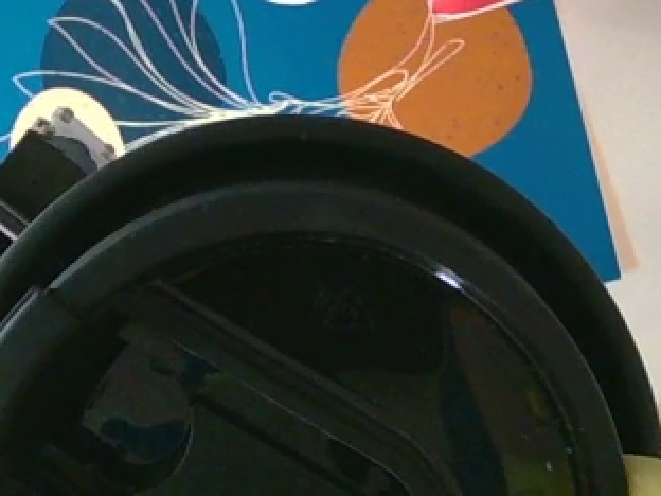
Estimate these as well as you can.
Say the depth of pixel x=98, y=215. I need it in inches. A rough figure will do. 4 in
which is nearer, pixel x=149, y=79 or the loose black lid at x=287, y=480 the loose black lid at x=287, y=480
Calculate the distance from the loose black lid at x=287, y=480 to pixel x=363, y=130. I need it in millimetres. 41 mm
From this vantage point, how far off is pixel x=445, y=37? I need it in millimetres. 693 mm
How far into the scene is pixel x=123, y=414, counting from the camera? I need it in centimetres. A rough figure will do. 9 cm
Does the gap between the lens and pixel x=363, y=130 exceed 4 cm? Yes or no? yes
